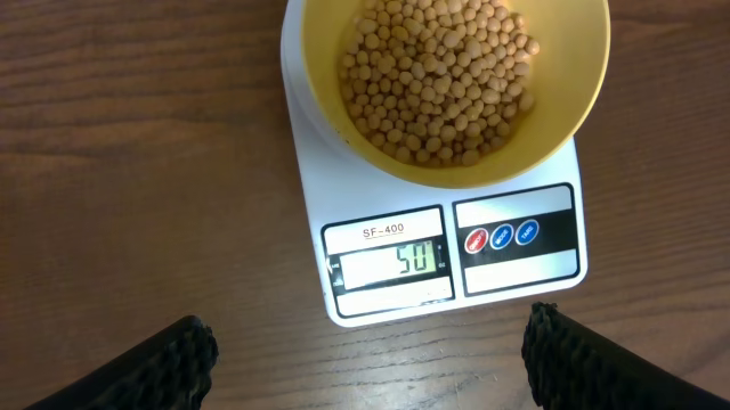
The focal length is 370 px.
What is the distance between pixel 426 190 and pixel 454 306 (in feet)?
0.23

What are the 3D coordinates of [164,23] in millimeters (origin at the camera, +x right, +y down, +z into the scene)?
(-124, -111, 223)

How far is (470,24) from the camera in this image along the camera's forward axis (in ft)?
0.58

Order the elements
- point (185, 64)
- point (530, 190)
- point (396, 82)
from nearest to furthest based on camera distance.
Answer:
point (396, 82)
point (530, 190)
point (185, 64)

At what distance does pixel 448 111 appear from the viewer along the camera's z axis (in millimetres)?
171

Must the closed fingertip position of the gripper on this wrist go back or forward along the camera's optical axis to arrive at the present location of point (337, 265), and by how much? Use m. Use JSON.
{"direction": "forward", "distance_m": 0.110}

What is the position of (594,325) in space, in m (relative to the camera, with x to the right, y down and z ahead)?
(0.140, 0.074, 0.227)

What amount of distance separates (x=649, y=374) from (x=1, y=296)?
31.5cm

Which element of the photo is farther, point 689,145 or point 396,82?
point 689,145

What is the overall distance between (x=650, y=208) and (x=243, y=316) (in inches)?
10.20

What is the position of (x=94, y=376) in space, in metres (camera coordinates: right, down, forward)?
(-0.048, 0.030, 0.064)

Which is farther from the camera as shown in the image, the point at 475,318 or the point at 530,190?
the point at 475,318

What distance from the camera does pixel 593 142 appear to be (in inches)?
8.91

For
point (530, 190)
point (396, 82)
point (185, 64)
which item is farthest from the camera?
point (185, 64)

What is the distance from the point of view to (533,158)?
0.14 m

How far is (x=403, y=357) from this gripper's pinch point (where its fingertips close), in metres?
0.14

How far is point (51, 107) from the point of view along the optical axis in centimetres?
22.3

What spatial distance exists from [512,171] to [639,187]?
13.8cm

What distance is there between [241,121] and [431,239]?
0.438 feet

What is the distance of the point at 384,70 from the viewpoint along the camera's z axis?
17.3 centimetres

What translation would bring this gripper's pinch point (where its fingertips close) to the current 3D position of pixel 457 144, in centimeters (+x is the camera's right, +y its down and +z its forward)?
(4.3, -6.3, 8.0)

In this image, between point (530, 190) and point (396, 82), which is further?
point (530, 190)

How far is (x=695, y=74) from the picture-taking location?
0.744 ft

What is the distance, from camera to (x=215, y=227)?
22.4 centimetres

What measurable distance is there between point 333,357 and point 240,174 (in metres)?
0.12

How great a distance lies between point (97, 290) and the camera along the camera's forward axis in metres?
0.22

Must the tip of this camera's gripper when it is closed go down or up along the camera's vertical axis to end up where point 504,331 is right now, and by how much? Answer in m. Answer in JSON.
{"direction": "down", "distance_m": 0.044}
